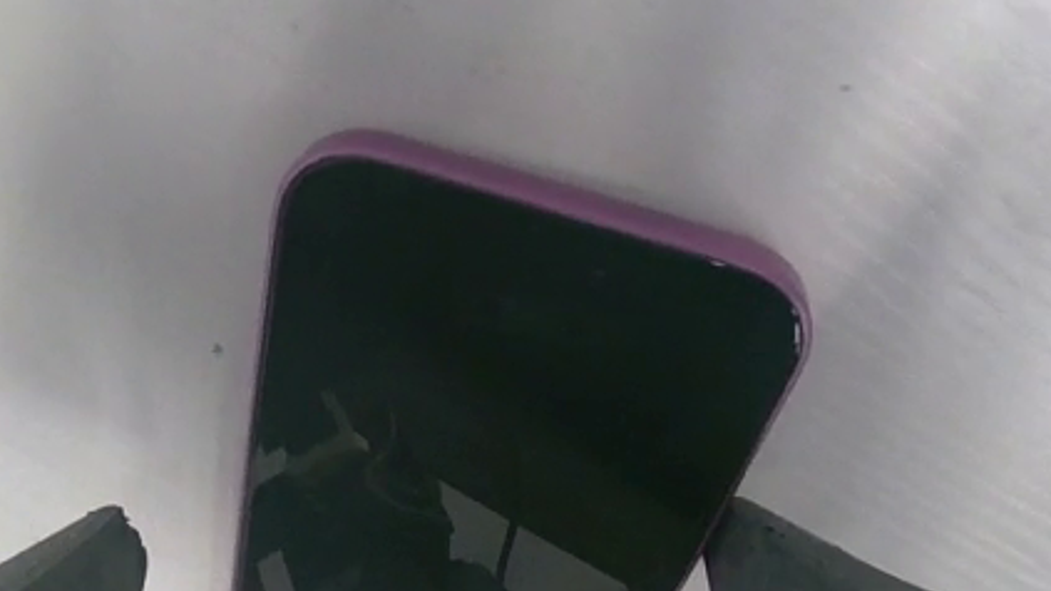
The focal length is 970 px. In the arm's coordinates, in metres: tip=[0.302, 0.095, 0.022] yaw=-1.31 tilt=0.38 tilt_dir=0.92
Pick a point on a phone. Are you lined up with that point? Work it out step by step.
Phone: pixel (523, 381)
Spot straight below the gripper: (430, 497)
Error right in the picture ≈ 0.014 m
Error up in the picture ≈ 0.024 m
Picture right, in the arm's axes = (cos(yaw), sin(yaw)) = (cos(-1.31), sin(-1.31)) = (0.258, -0.966)
Picture up, in the arm's axes = (-sin(yaw), cos(yaw)) = (0.966, 0.258)
Move = error right × picture right + error up × picture up = 0.014 × (0.258, -0.966) + 0.024 × (0.966, 0.258) = (0.027, -0.007) m
New position = tip + move = (0.302, 0.095) + (0.027, -0.007) = (0.329, 0.088) m
Length of the move = √(0.027² + (-0.007)²) = 0.028 m
Lined up (within 0.02 m)? 0.028 ≥ 0.02, so no
